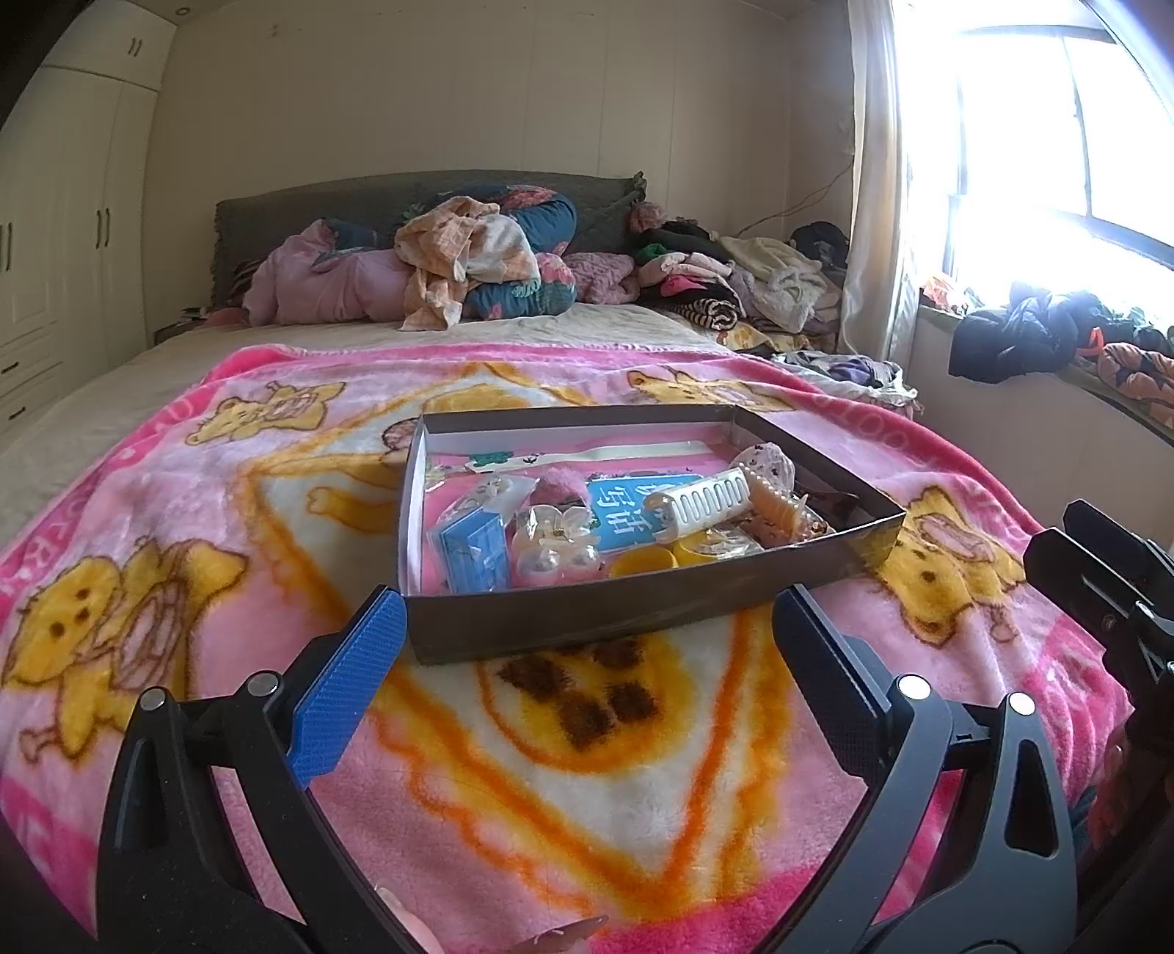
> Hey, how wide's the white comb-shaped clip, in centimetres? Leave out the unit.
2.6
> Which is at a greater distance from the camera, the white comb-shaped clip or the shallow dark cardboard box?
white comb-shaped clip
